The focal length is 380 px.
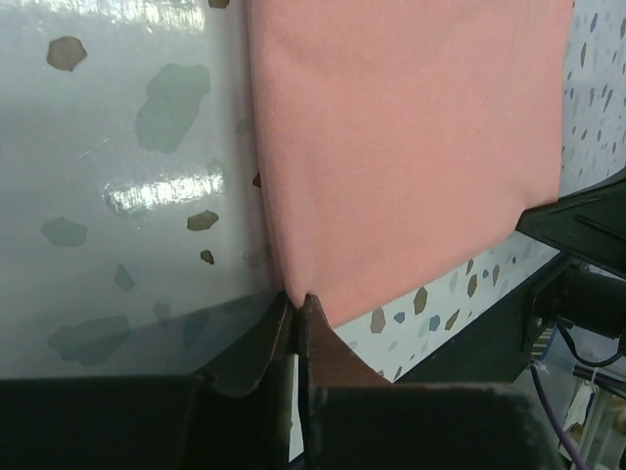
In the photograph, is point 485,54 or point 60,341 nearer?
point 60,341

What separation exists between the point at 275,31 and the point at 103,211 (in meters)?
0.072

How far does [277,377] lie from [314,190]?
0.080 metres

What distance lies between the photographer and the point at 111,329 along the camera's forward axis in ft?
0.353

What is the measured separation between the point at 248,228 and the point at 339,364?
0.215 ft

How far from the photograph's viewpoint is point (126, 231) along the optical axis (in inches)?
4.08

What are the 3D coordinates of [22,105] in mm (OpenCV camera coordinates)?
(-65, -29, 82)

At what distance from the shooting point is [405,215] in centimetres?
17.9

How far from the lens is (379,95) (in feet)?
0.495

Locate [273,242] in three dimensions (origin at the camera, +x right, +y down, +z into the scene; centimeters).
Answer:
(-1.6, 0.1, 13.7)

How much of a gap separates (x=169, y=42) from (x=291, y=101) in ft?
0.130

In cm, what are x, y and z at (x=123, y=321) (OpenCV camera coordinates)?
(-5.7, 2.4, 11.0)

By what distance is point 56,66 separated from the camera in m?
0.084

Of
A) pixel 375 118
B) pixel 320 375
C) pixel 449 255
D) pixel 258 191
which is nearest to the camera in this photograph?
pixel 320 375

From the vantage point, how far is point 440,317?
0.256 meters

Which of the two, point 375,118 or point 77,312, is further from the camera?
point 375,118

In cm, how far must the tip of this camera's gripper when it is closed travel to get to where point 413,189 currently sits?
7.7

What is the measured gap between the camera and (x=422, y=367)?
254mm

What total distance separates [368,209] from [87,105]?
10.6 centimetres

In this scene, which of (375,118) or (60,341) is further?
(375,118)

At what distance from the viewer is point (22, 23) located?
7.9cm

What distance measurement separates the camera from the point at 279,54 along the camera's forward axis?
117 mm

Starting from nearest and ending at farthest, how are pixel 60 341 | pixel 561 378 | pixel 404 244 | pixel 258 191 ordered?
pixel 60 341
pixel 258 191
pixel 404 244
pixel 561 378

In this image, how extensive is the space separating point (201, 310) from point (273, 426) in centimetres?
7.0

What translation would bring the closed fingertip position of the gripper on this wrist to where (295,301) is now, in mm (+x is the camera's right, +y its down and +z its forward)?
(0, -3, -15)

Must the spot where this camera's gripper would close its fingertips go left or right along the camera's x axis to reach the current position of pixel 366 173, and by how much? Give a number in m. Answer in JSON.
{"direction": "right", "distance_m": 0.027}

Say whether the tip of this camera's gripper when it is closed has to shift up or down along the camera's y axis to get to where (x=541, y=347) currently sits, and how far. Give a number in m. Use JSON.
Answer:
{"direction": "down", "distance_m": 0.107}
